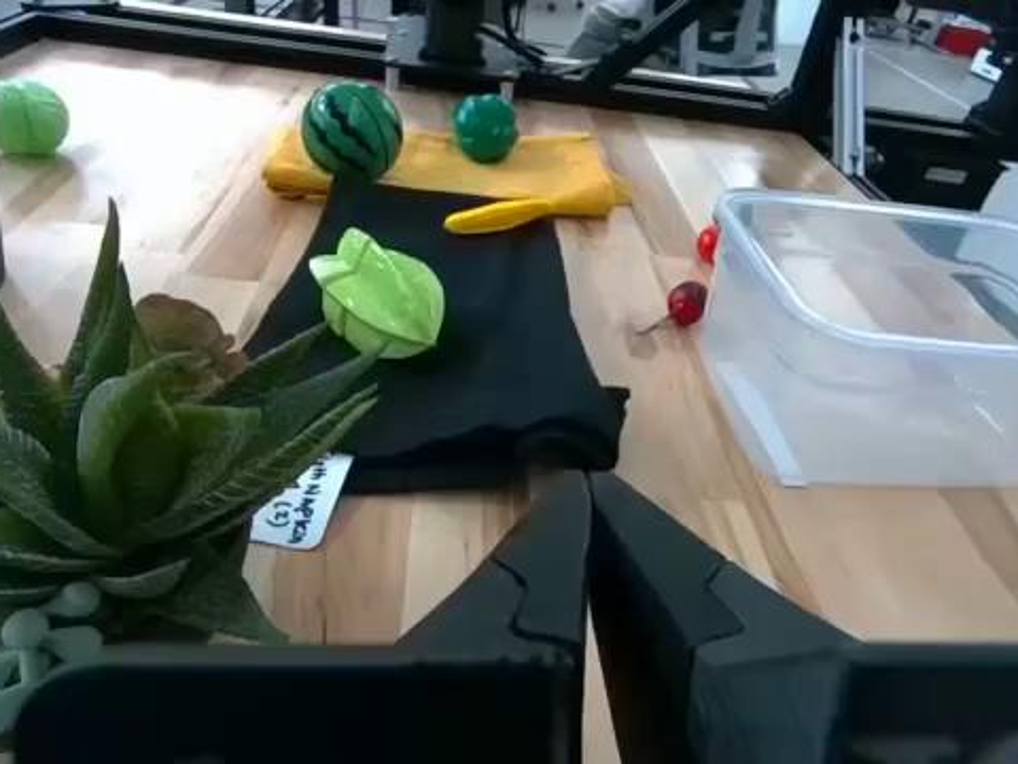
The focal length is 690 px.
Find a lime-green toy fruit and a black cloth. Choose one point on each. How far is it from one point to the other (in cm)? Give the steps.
Lime-green toy fruit: pixel (28, 117), depth ≈ 41.4 cm
Black cloth: pixel (495, 404), depth ≈ 27.4 cm
Gap in the image plane ≈ 33.9 cm
Depth gap = 41.4 - 27.4 = 14.0 cm
Distance = sqrt(gap in the image plane^2 + depth gap^2) = sqrt(33.9^2 + 14.0^2) = 36.7 cm
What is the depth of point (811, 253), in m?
0.329
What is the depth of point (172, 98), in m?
0.541
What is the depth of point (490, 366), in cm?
30.0
